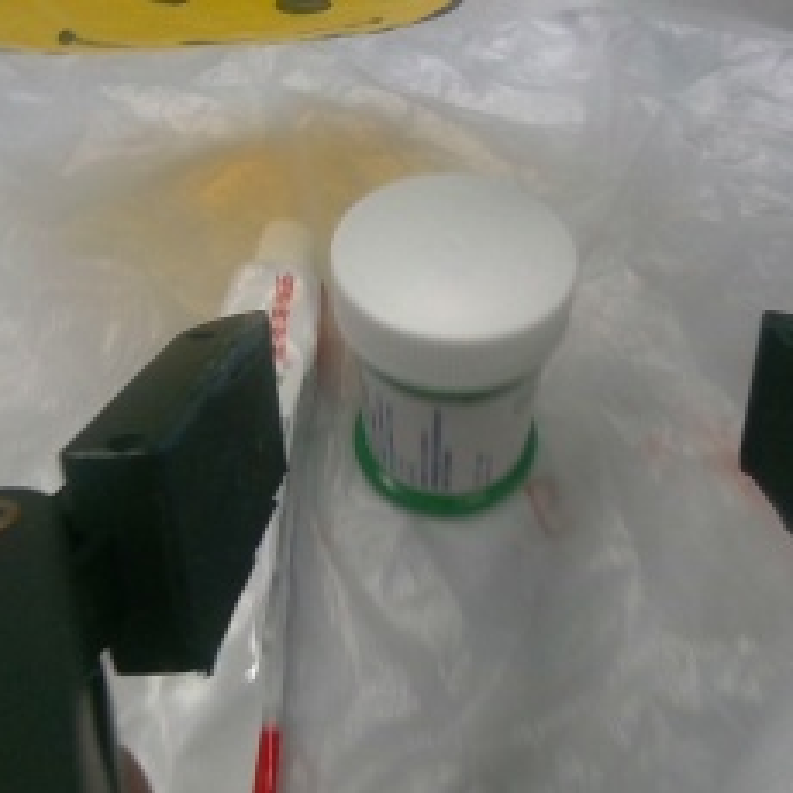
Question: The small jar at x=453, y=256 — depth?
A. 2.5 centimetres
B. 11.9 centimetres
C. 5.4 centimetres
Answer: B

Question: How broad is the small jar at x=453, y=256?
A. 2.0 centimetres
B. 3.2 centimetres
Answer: B

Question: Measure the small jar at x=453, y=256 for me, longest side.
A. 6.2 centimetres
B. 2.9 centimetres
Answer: A

